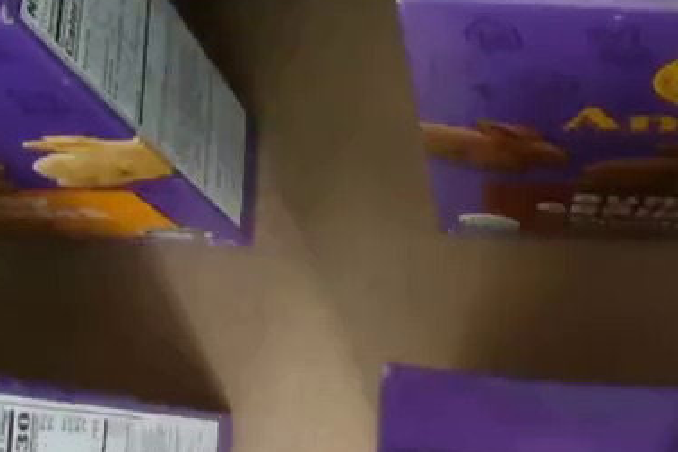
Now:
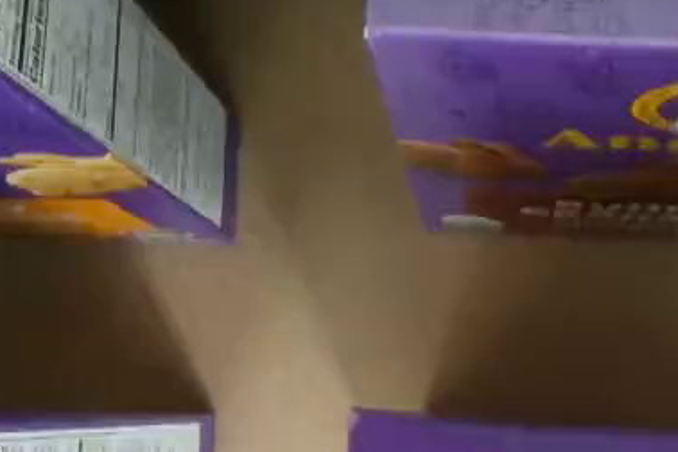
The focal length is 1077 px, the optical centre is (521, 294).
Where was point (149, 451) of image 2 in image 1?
[170, 440]
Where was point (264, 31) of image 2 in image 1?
[283, 38]
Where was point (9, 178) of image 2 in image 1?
[37, 165]
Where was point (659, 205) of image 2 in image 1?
[676, 198]
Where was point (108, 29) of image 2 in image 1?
[138, 15]
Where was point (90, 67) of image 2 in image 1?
[121, 49]
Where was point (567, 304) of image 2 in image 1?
[583, 305]
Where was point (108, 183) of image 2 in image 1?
[134, 171]
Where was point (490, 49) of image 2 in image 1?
[518, 14]
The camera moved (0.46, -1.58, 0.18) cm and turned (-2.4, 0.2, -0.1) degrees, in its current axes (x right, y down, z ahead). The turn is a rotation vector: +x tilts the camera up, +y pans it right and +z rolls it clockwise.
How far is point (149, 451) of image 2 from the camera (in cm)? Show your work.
Same point in image 1: (170, 440)
Lens distortion: small
Without the rotation = (170, 440) rotated by (2.4, -0.2, 0.1) degrees = (167, 394)
Parallax in y = 394 − 451 = -57 px
Pixels from centre = 394 − 294 = 100 px
Depth = (focal length × move down − pixels from centre × move ahead) ÷ parallax = (1077 × (-1.58) − 100 × 0.18) ÷ (-57) = (-1701.66 − 18) ÷ (-57) = -1719.66 ÷ (-57) = 30.2 cm
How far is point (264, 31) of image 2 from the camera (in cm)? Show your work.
Same point in image 1: (283, 38)
Lens distortion: small
Without the rotation = (283, 38) rotated by (2.4, -0.2, 0.1) degrees = (277, -11)
Parallax in y = -11 − 31 = -42 px
Pixels from centre = -11 − 294 = -305 px
Depth = (focal length × move down − pixels from centre × move ahead) ÷ parallax = (1077 × (-1.58) − (-305) × 0.18) ÷ (-42) = (-1701.66 − (-54.9)) ÷ (-42) = -1646.76 ÷ (-42) = 39.2 cm
